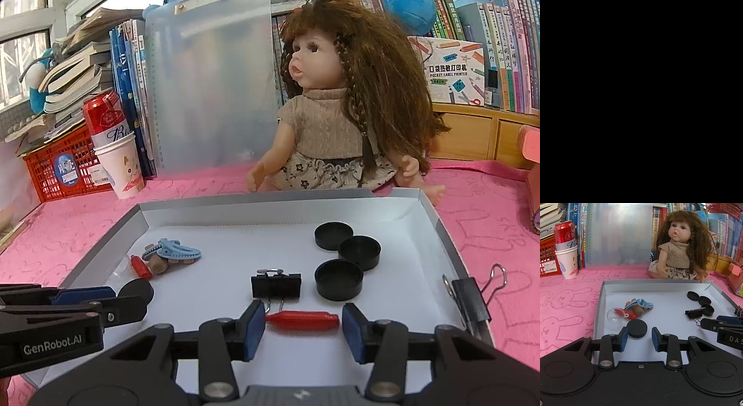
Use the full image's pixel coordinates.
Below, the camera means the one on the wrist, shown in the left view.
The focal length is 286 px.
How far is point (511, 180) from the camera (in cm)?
32.2
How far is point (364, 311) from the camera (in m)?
0.179
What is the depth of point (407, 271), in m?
0.204
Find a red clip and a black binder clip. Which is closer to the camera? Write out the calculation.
Red clip: pixel (302, 321), depth ≈ 16.8 cm
Black binder clip: pixel (276, 284), depth ≈ 19.2 cm
Depths: 16.8 < 19.2
Answer: red clip
